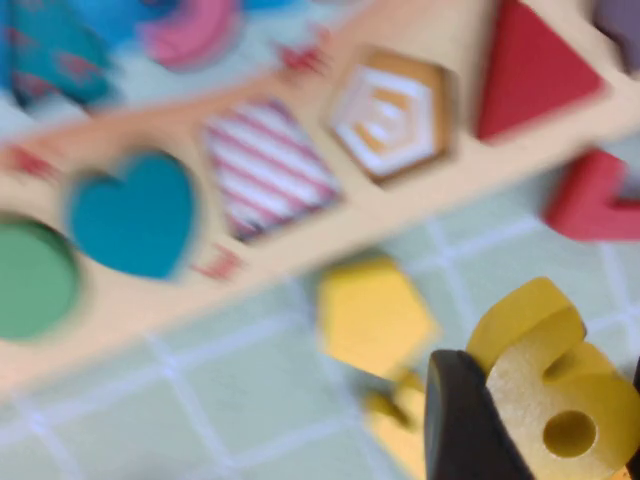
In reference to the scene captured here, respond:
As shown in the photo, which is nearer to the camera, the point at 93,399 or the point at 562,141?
the point at 562,141

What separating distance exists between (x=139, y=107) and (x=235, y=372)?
8.6cm

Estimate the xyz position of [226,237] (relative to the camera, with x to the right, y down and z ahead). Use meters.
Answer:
(-0.028, -0.002, 0.178)

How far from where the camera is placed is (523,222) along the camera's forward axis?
185 mm

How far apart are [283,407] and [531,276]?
0.089 m

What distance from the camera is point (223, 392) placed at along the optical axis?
197mm

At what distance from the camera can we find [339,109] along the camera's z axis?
0.548 feet

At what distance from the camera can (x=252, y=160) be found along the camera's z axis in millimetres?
171

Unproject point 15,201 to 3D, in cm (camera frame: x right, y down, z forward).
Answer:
(-8.5, -1.2, 17.1)

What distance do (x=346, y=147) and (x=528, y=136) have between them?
0.164 ft

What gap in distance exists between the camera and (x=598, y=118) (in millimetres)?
168

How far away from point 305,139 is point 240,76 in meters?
0.024

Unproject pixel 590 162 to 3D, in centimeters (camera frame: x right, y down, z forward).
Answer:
(7.5, -2.3, 17.2)

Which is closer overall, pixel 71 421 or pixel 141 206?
pixel 141 206

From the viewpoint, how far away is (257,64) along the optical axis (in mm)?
162

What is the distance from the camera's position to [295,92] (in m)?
0.164

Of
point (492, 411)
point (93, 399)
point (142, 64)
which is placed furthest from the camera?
point (93, 399)

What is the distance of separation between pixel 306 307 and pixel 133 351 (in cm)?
5.9

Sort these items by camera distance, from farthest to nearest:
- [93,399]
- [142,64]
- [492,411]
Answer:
1. [93,399]
2. [142,64]
3. [492,411]

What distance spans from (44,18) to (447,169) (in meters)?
0.117

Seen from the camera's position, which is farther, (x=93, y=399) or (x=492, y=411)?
(x=93, y=399)

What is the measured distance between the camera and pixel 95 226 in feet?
0.563

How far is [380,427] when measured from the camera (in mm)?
191
